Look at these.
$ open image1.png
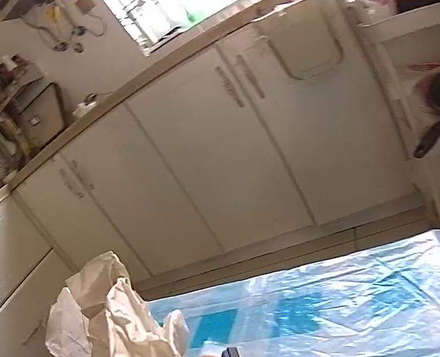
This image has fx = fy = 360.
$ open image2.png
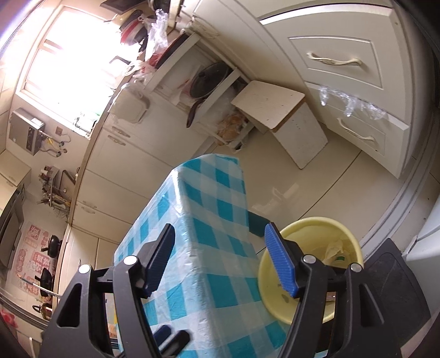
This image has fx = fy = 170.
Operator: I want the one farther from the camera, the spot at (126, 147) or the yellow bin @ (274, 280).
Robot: When the spot at (126, 147) and the yellow bin @ (274, 280) are compared by camera distance, the farther is the spot at (126, 147).
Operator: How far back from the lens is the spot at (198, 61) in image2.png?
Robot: The distance between the lens and the spot at (198, 61) in image2.png is 76.8 cm.
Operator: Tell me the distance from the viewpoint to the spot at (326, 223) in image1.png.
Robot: The distance between the lens and the spot at (326, 223) in image1.png is 114.1 cm.
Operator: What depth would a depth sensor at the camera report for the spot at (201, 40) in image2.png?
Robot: The camera is separated from the spot at (201, 40) in image2.png by 54.9 cm.
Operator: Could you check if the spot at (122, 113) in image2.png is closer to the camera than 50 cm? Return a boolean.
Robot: false
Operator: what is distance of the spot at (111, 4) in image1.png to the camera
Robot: Along the camera's viewing axis, the spot at (111, 4) in image1.png is 151.4 cm out.
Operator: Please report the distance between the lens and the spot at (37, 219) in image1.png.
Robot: Judging by eye, the spot at (37, 219) in image1.png is 144.2 cm from the camera.
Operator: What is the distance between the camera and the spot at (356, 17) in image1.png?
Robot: From the lens, the spot at (356, 17) in image1.png is about 73.7 cm away.
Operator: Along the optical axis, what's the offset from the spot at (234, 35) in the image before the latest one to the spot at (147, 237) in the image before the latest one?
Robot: From the viewpoint, the spot at (147, 237) in the image before the latest one is farther than the spot at (234, 35) in the image before the latest one by approximately 39.1 cm.
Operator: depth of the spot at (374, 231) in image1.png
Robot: Along the camera's viewing axis, the spot at (374, 231) in image1.png is 108.0 cm out.
